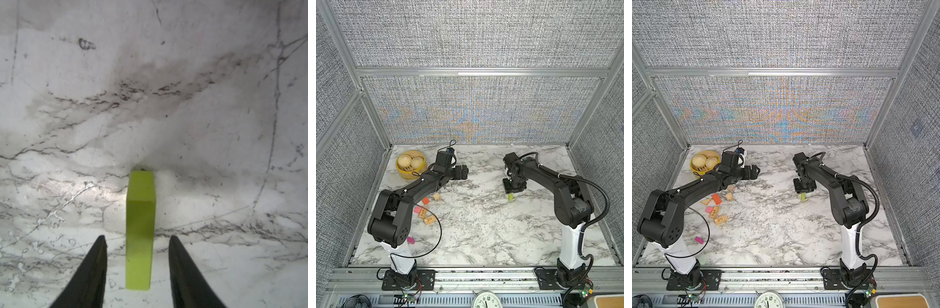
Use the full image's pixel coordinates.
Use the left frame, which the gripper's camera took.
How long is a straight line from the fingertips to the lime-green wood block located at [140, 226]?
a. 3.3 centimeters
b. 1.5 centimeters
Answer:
b. 1.5 centimeters
